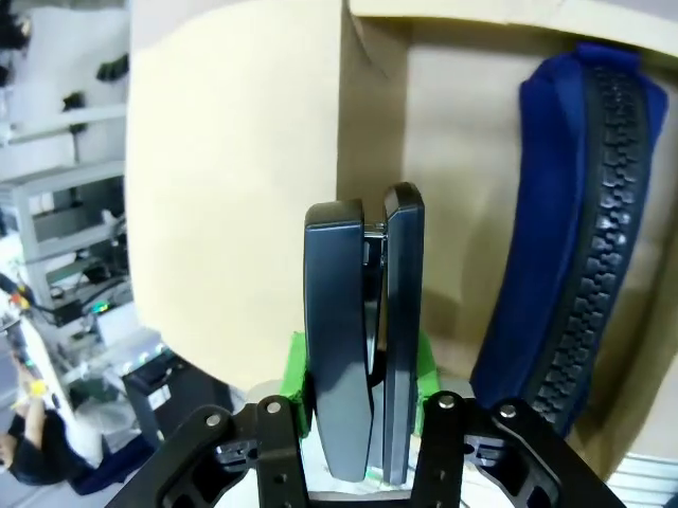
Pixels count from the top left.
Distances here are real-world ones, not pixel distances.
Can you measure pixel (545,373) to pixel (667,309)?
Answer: about 9.4 centimeters
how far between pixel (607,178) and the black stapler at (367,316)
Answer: about 10.1 centimeters
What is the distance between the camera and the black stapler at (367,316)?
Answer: about 11.7 centimeters
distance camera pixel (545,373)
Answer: about 13.9 centimeters
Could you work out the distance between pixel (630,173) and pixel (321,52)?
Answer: about 14.1 centimeters
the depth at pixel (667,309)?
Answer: about 15.2 centimeters
